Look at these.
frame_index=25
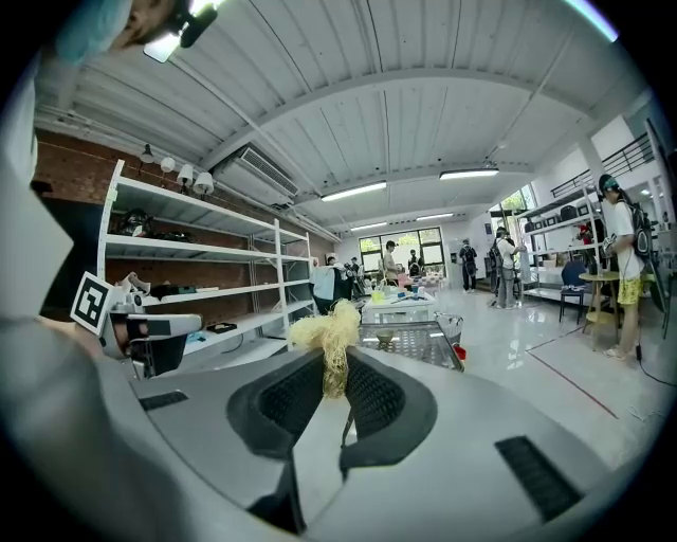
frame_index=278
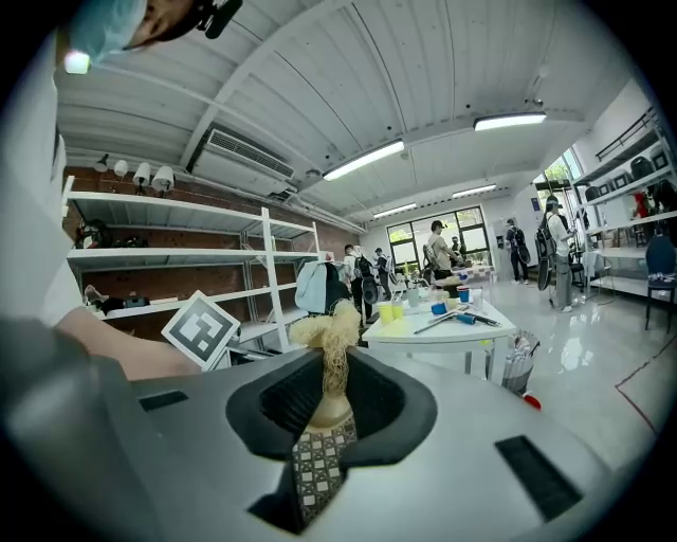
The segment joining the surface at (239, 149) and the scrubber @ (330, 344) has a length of 2.22 metres.
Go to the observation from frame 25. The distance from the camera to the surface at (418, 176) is 2.56 metres.
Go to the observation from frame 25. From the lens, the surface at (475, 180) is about 2.72 metres away.
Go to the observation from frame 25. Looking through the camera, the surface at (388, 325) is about 1.11 metres away.
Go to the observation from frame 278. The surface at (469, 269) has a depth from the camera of 1.99 metres.
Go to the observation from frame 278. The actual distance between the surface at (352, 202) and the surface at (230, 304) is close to 3.69 metres.
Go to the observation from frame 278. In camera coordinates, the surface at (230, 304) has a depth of 1.84 metres.
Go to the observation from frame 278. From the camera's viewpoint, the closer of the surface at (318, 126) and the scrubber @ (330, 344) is the scrubber @ (330, 344).
